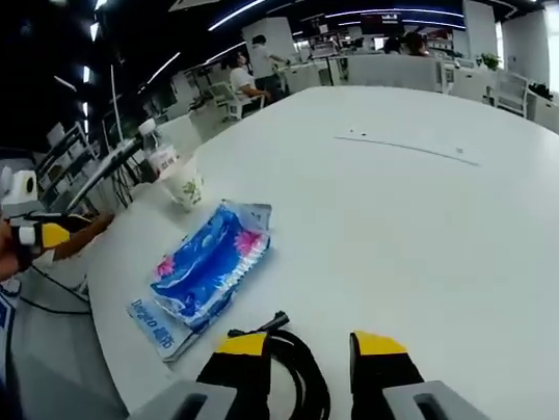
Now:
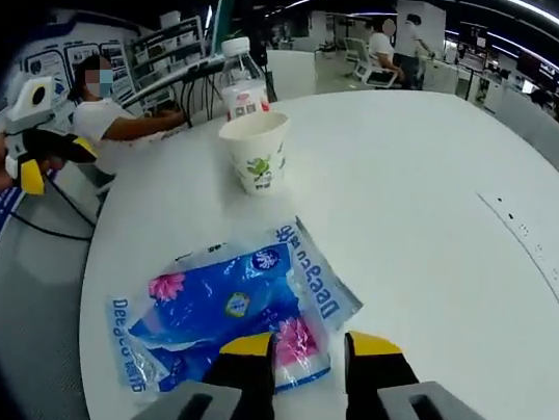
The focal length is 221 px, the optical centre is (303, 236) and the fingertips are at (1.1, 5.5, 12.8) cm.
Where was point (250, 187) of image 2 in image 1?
[189, 205]
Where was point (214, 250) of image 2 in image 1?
[183, 237]
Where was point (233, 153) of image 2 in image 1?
[171, 186]
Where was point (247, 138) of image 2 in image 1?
[177, 171]
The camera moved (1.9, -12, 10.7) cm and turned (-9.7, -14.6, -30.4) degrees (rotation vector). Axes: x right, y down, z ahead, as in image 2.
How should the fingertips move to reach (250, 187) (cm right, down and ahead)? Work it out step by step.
In image 1: (189, 205)
Lens distortion: too large to triangulate
Depth by eye ≈ 23.5 cm
Right of the camera ≈ -5.8 cm
Down from the camera ≈ -5.4 cm
From the fingertips = (right, down, depth) - fingertips = (-5.8, -5.4, 23.5) - (1.1, 5.5, 12.8) = (-6.9, -10.9, 10.7) cm
Between the fingers? no
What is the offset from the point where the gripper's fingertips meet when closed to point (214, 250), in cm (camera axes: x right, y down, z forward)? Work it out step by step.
In image 1: (183, 237)
Lens distortion: too large to triangulate
Depth by eye ≈ 18.5 cm
Right of the camera ≈ -7.9 cm
Down from the camera ≈ 1.2 cm
From the fingertips = (right, down, depth) - fingertips = (-7.9, 1.2, 18.5) - (1.1, 5.5, 12.8) = (-9.0, -4.3, 5.7) cm
Between the fingers? no
